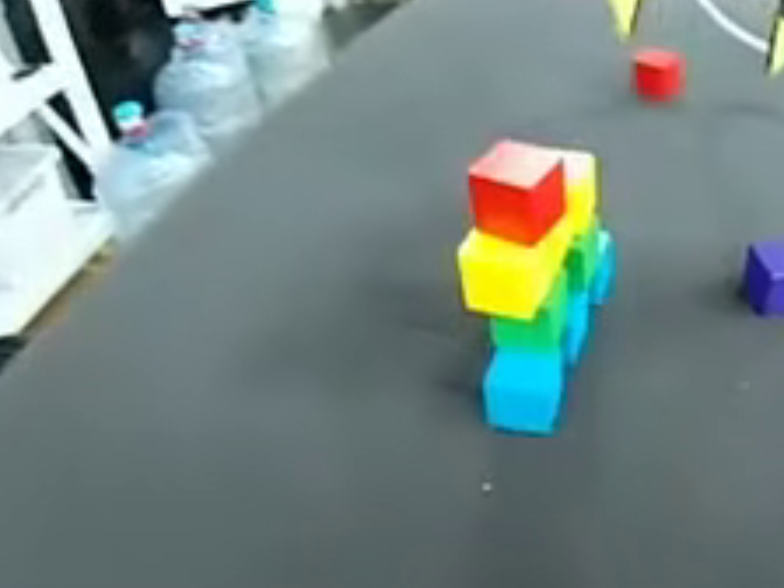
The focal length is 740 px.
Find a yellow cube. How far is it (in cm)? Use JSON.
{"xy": [505, 274], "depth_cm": 30.4}
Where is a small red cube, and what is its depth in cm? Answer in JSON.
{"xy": [652, 64], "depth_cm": 55.6}
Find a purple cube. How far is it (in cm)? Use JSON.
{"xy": [778, 264], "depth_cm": 37.4}
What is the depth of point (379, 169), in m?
0.535
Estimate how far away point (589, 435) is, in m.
0.349
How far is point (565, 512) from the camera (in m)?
0.321
